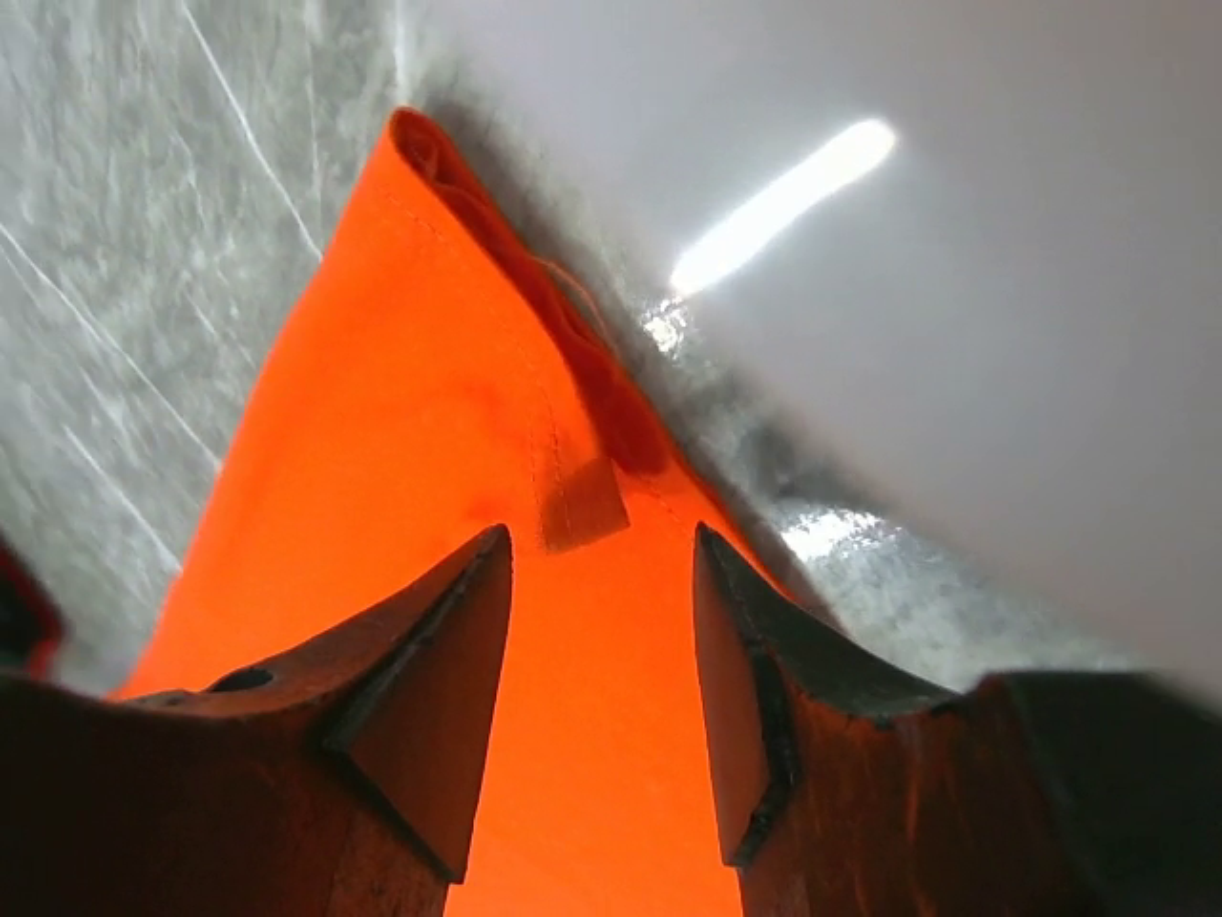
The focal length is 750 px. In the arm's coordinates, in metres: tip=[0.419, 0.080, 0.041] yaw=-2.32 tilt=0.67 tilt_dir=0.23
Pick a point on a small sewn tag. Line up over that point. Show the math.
Small sewn tag: at (581, 509)
Going straight down, the gripper lands at: (655, 499)
Gap right in the image ≈ -0.011 m
Gap up in the image ≈ 0.000 m
Image right, in the arm's axes = (cos(yaw), sin(yaw)) = (cos(-2.32), sin(-2.32)) = (-0.681, -0.732)
Image up, in the arm's axes = (-sin(yaw), cos(yaw)) = (0.732, -0.681)
Move = gap right * image right + gap up * image up = -0.011 * (-0.681, -0.732) + 0.000 * (0.732, -0.681) = (0.007, 0.008) m
Target = tip + move = (0.419, 0.080) + (0.007, 0.008) = (0.426, 0.088) m
Length of the move = sqrt(0.007^2 + 0.008^2) = 0.011 m
Lined up before the move (within 0.02 m)? 0.011 < 0.02, so yes
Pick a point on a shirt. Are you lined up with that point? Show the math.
Shirt: at (421, 384)
Going straight down, the gripper lands at: (655, 499)
Gap right in the image ≈ -0.065 m
Gap up in the image ≈ 0.014 m
Image right, in the arm's axes = (cos(yaw), sin(yaw)) = (cos(-2.32), sin(-2.32)) = (-0.681, -0.732)
Image up, in the arm's axes = (-sin(yaw), cos(yaw)) = (0.732, -0.681)
Move = gap right * image right + gap up * image up = -0.065 * (-0.681, -0.732) + 0.014 * (0.732, -0.681) = (0.055, 0.038) m
Target = tip + move = (0.419, 0.080) + (0.055, 0.038) = (0.474, 0.118) m
Length of the move = sqrt(0.055^2 + 0.038^2) = 0.067 m
Lined up (within 0.02 m)? 0.067 >= 0.02, so no
